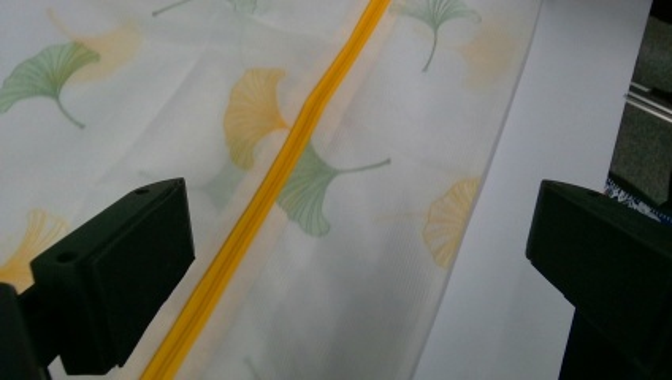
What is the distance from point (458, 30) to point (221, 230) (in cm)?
18.3

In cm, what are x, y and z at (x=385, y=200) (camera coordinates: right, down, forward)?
(2.4, 0.5, 17.0)

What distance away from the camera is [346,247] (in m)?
0.161

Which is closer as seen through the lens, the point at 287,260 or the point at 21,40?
the point at 287,260

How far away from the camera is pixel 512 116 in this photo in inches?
7.62

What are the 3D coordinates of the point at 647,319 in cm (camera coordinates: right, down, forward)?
(5.5, 2.3, 6.0)

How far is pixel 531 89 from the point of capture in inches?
7.93

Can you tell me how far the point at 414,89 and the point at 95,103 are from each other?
170mm

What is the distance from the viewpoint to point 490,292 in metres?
0.160

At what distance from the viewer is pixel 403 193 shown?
0.172 meters

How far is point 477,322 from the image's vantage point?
15.5 centimetres

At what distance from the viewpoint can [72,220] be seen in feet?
0.513

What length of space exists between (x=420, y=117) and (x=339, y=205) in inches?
2.66

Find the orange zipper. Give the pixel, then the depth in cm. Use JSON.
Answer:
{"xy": [270, 197], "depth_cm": 16.6}

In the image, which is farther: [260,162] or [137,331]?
[260,162]

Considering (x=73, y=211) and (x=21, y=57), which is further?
(x=21, y=57)

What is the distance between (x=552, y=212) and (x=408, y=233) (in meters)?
0.087

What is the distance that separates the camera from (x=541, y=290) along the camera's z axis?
16.2 centimetres
